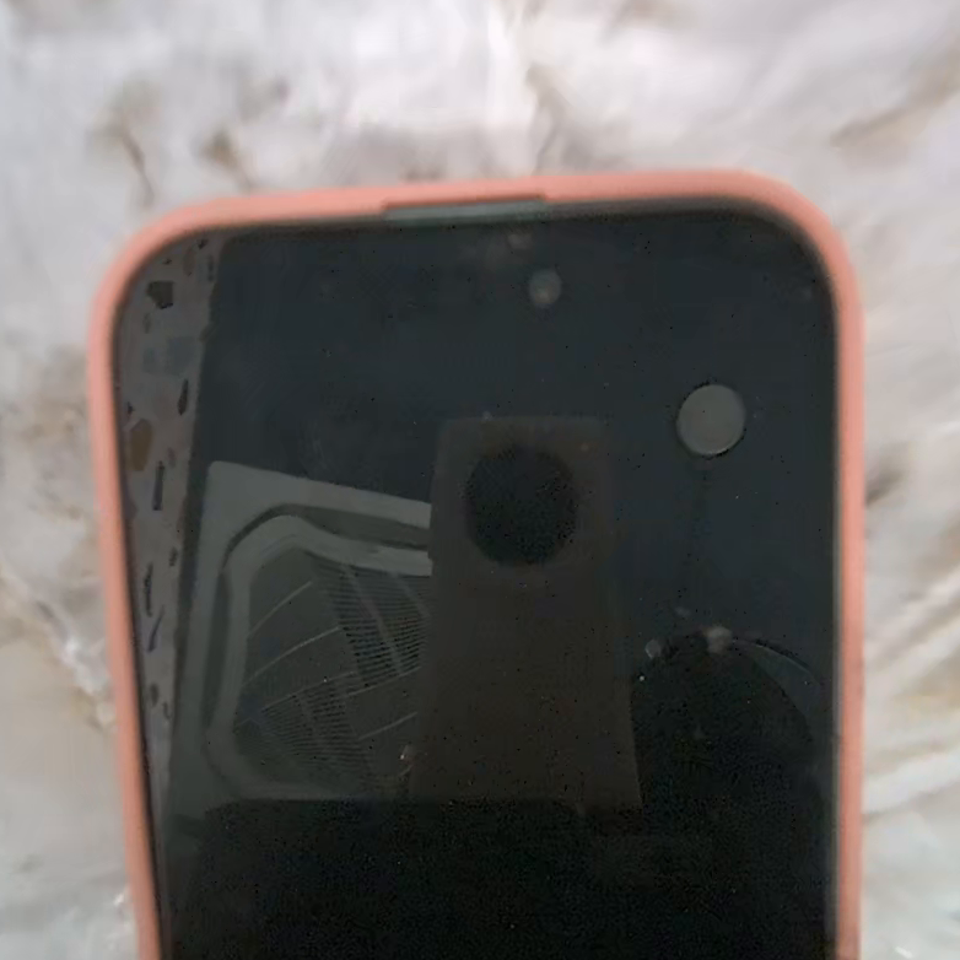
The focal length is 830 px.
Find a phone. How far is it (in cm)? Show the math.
Position in the image: (430, 786)
Opposite edges: (118, 746), (856, 735)
Apparent size = sqrt((856 - 118)^2 + (746 - 735)^2) = 738 px
Real size ≈ 7.2 cm
Depth = focal length * real size / apparent size = 830 * 7.2 / 738 = 8.1 cm
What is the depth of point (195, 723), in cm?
8.1
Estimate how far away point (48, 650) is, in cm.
11.2
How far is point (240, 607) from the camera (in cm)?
8.1
